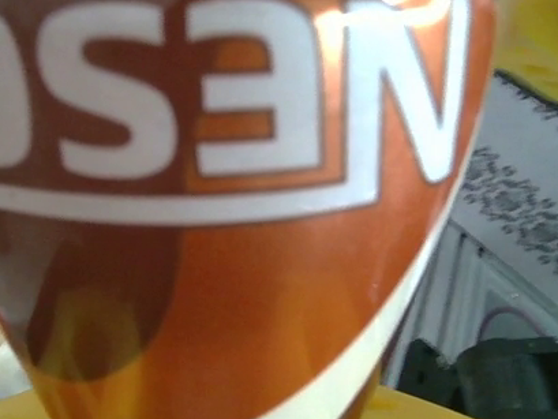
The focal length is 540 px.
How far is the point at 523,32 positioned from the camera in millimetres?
124

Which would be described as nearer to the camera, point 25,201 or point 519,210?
point 25,201

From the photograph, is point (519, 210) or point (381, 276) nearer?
point (381, 276)

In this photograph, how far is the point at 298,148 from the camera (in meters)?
0.05

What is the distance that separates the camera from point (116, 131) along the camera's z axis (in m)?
0.04

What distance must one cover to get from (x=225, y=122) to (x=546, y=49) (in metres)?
0.11

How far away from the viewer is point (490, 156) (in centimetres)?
64.8

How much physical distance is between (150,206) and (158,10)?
16 millimetres

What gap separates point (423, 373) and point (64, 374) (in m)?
0.51

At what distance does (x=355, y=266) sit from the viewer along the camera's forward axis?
2.08 inches

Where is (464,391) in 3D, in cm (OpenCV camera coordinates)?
(13.5, 13.3, 40.9)

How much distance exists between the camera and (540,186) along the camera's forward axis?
2.123ft

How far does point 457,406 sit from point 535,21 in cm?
37.3

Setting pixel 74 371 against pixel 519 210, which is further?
pixel 519 210

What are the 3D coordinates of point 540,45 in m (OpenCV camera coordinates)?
(0.059, -0.037, 0.126)

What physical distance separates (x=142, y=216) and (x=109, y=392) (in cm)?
1.9

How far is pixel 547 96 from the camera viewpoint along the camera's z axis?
6.33 inches

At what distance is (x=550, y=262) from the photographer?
0.70 metres

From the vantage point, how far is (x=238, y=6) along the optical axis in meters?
0.04

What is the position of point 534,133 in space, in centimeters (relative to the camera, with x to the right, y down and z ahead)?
(27.7, -8.4, 61.6)

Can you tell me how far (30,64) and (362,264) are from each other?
0.116 feet
